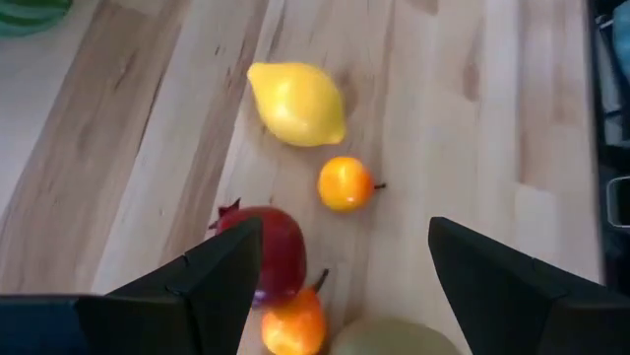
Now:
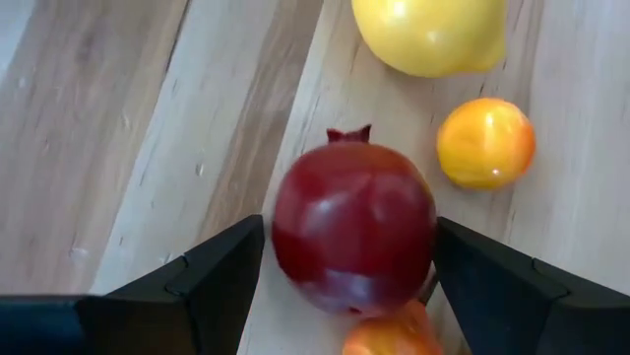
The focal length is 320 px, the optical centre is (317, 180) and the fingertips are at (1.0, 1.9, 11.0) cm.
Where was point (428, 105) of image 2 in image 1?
[313, 161]
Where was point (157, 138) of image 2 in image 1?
[132, 193]
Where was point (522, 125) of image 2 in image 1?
[361, 172]
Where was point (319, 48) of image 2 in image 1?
[239, 128]
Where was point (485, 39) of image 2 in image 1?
[333, 126]
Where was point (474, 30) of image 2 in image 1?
[325, 121]
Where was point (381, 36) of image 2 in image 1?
[275, 125]
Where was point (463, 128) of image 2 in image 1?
[328, 176]
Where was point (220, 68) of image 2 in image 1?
[175, 145]
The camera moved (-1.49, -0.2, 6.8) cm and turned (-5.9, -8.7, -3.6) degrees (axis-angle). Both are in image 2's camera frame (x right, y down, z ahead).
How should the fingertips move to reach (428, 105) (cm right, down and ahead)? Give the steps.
Match in image 1: (313, 161)
Lens distortion: small
With the camera's turn undone = (313, 161) rotated by (5.9, 8.7, 3.6) degrees = (364, 129)
Shift in x = 364 - 428 = -64 px
Pixels from centre = 364 - 317 = 47 px
Depth = (focal length * move right - pixels from centre * move ahead) / shift = (320 * (-1.49) - 47 * 6.8) / (-64) = (-476.8 - 319.6) / (-64) = -796.4 / (-64) = 12.4 cm
Right of the camera = (x - centre x) * depth / focal length = (428 - 317) * 12.4 / 320 = 4.3 cm
Down from the camera = (y - centre y) * depth / focal length = (105 - 180) * 12.4 / 320 = -2.9 cm
Offset = (right, down, depth) - fingertips = (4.3, -2.9, 12.4) - (1.0, 1.9, 11.0) = (3.3, -4.8, 1.4) cm
Between the fingers? no
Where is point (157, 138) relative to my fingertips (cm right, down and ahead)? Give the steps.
Match in image 1: (132, 193)
Lens distortion: small
With the camera's turn undone = (132, 193) rotated by (5.9, 8.7, 3.6) degrees = (192, 151)
Shift in x = 192 - 157 = 35 px
Pixels from centre = 192 - 317 = -125 px
Depth = (focal length * move right - pixels from centre * move ahead) / shift = (320 * (-1.49) - (-125) * 6.8) / 35 = (-476.8 - (-850)) / 35 = 373.2 / 35 = 10.7 cm
Right of the camera = (x - centre x) * depth / focal length = (157 - 317) * 10.7 / 320 = -5.3 cm
Down from the camera = (y - centre y) * depth / focal length = (138 - 180) * 10.7 / 320 = -1.4 cm
Offset = (right, down, depth) - fingertips = (-5.3, -1.4, 10.7) - (1.0, 1.9, 11.0) = (-6.3, -3.3, -0.3) cm
Between the fingers? no
